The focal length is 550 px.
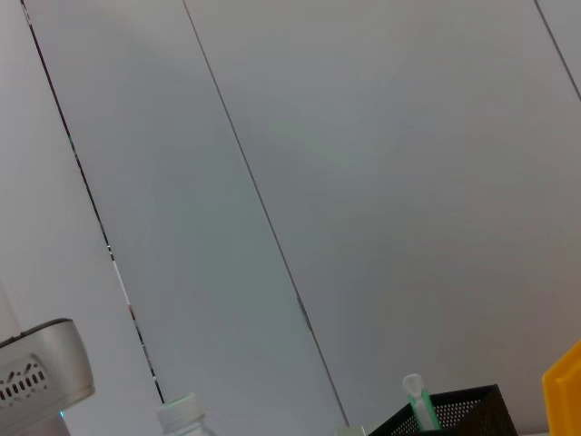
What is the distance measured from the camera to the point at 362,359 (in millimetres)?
684

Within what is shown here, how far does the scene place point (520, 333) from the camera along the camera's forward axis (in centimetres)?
55.3

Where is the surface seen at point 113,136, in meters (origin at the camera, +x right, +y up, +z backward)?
(-0.315, 0.142, -0.951)

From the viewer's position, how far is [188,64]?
0.80 meters

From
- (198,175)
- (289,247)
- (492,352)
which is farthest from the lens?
(198,175)

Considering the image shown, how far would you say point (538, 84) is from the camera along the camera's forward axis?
1.657 ft

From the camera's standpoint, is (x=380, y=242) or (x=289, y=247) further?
(x=289, y=247)

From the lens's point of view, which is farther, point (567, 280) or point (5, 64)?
point (5, 64)

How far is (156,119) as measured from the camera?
0.86m

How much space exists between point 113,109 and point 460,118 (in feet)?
2.01

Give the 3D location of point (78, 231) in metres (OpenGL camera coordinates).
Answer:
(-0.388, -0.021, -0.987)

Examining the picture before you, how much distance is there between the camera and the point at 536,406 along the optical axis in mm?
554

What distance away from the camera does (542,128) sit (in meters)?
0.51

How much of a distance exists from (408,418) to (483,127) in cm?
28.8

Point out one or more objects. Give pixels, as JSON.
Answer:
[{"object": "pen holder", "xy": [455, 412]}]

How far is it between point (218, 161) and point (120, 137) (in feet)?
0.80

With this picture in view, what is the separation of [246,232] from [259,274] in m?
0.06

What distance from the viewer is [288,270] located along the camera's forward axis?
0.74m
